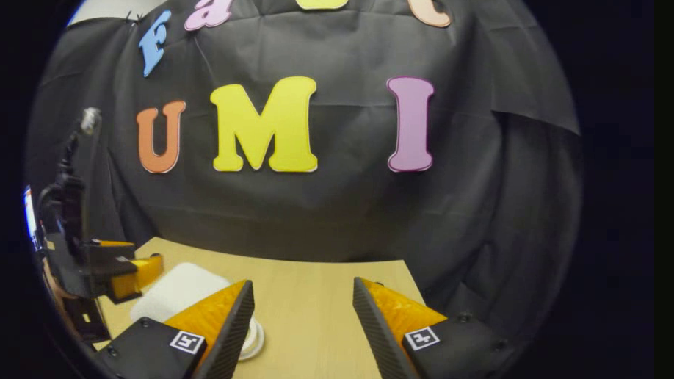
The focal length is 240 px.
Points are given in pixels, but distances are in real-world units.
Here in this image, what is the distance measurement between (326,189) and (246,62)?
21.55 inches

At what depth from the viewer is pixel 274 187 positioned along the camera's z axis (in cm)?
74.7

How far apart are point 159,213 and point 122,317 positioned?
54.9 centimetres

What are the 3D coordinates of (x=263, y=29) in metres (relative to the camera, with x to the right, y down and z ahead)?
(-0.220, -0.624, 0.626)

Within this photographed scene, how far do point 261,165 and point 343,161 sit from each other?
25.9cm

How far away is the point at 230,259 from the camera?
807mm

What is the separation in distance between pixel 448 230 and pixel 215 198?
2.773ft

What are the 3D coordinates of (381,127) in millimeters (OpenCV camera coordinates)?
(138, -210, 697)

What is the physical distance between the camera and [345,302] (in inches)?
24.94

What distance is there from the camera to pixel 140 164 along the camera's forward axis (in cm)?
75.2

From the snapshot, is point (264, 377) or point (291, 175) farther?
point (291, 175)

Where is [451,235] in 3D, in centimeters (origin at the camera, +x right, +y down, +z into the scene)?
(43.2, 18.3, 81.0)

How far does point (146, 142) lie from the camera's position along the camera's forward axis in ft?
2.372

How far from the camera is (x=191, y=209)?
785 millimetres

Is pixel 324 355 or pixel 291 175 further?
pixel 291 175

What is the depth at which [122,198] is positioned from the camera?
2.660ft

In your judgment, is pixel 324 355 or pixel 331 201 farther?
pixel 331 201

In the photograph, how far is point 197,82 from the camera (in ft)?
2.255

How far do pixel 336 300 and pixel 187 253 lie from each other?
2.066ft

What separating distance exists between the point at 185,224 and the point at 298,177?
0.513m

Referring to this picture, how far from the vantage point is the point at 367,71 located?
2.174 ft
